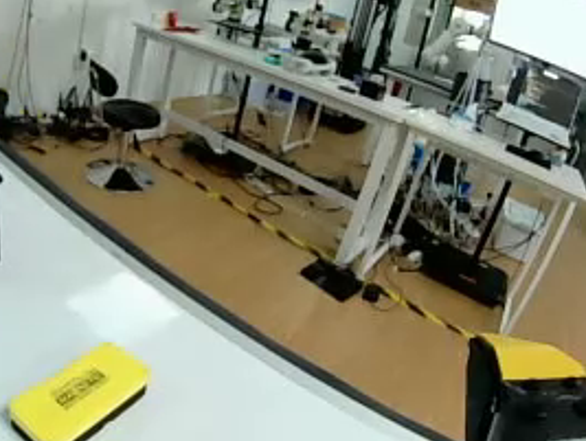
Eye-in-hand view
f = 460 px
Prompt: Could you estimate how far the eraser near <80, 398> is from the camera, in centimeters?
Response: The camera is 28.7 centimeters from the eraser near <80, 398>.

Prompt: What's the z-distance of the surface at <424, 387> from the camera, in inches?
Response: Roughly 61.4 inches from the viewpoint.

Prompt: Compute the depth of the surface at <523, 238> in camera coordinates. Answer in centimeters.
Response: I'd say 254.5 centimeters.

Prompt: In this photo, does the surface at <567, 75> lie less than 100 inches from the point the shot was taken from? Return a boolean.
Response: True

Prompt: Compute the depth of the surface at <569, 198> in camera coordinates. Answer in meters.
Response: 1.466 meters.

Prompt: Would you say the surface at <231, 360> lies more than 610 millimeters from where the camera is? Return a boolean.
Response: False

